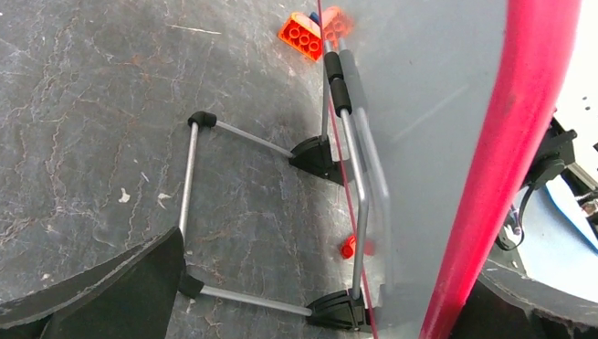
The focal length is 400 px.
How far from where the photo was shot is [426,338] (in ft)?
0.320

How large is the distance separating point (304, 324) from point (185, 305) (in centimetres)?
8.5

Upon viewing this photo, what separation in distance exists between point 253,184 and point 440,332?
23.8 cm

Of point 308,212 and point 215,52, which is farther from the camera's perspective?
point 215,52

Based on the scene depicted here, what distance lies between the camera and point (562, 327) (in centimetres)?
6.2

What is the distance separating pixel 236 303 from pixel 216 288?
17mm

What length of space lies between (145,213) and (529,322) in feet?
0.723

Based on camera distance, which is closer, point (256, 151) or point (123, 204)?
point (123, 204)

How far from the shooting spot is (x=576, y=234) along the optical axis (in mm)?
870

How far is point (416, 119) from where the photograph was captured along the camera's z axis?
0.306ft

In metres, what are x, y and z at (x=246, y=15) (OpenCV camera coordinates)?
(-0.066, -0.195, 0.509)

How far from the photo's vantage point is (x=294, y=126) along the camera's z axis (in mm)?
412

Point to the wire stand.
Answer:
(185, 197)

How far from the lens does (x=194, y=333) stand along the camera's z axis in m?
0.215

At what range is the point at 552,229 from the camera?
2.531 feet

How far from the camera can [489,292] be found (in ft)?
0.282

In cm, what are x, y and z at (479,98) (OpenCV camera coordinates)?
(2.8, -1.1, 6.1)

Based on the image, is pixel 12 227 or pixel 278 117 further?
pixel 278 117
